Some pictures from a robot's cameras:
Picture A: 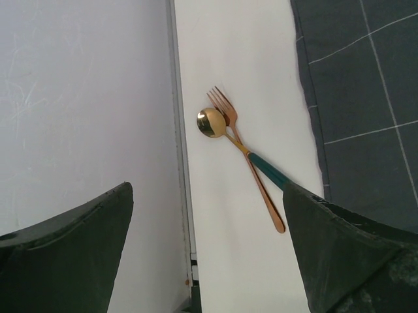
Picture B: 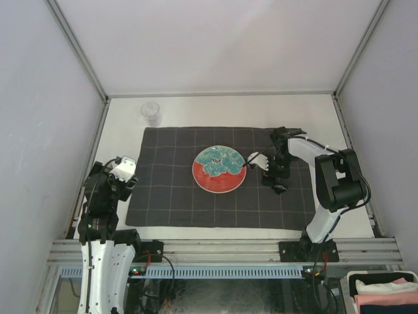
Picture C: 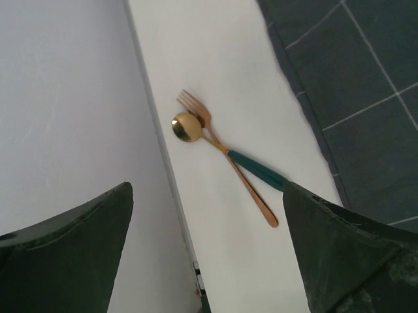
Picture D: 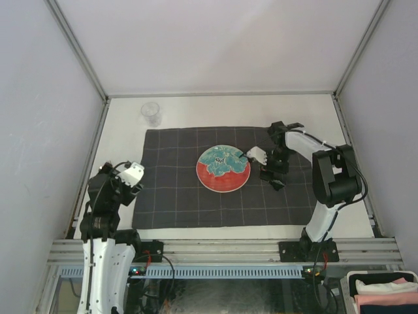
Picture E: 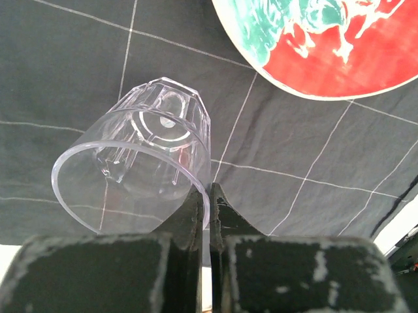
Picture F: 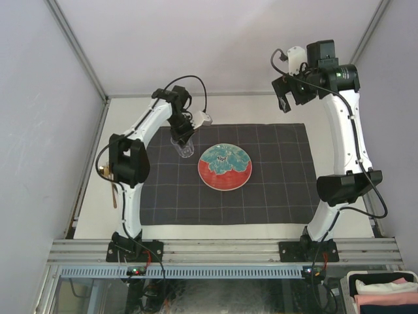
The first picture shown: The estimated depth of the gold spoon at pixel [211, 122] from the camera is 35.2 cm.
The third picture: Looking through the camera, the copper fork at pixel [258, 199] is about 29.6 cm away.
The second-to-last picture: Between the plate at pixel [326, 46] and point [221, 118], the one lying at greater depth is point [221, 118].
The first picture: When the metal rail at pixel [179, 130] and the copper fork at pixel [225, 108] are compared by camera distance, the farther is the metal rail.
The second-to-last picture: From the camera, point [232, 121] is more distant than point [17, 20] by 5.9 cm.
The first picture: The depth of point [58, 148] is 31.9 cm.
